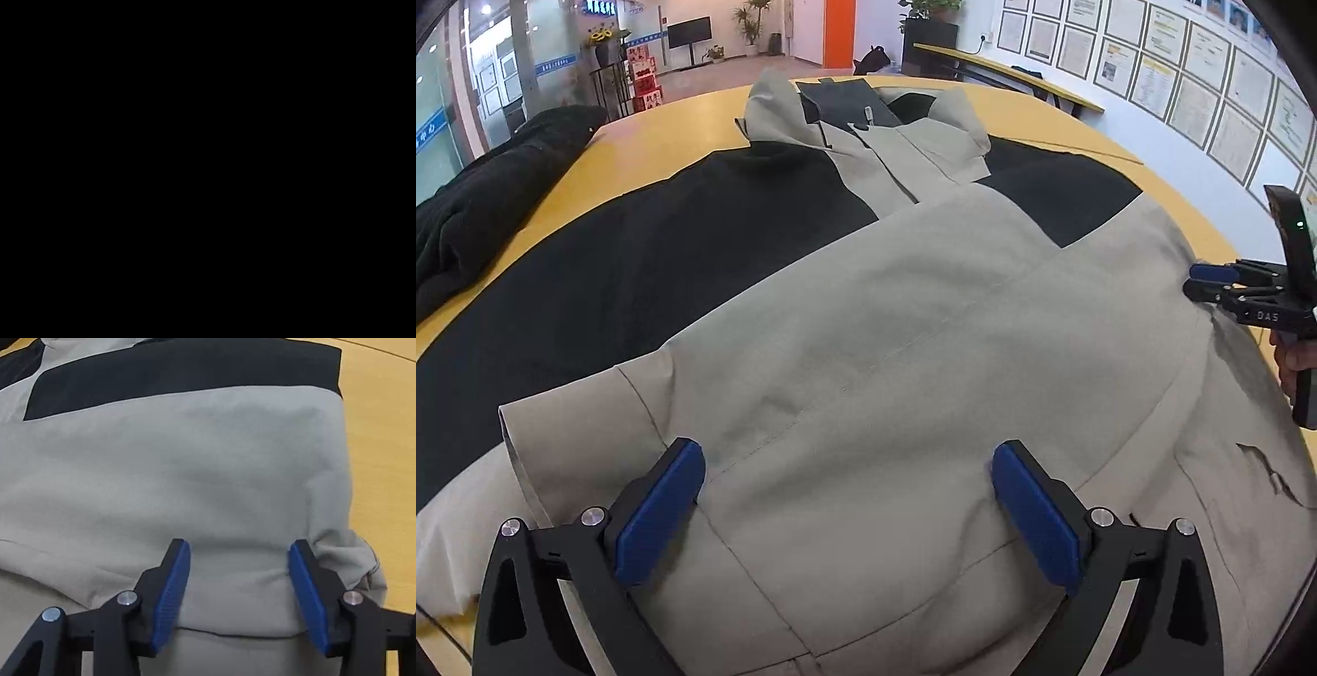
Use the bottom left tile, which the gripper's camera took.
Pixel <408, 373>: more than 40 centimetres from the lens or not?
no

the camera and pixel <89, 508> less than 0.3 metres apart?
yes

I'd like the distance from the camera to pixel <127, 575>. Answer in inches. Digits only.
4.5

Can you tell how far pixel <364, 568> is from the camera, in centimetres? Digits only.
9.8

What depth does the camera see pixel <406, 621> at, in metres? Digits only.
0.063

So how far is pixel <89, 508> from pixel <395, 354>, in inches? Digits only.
13.5

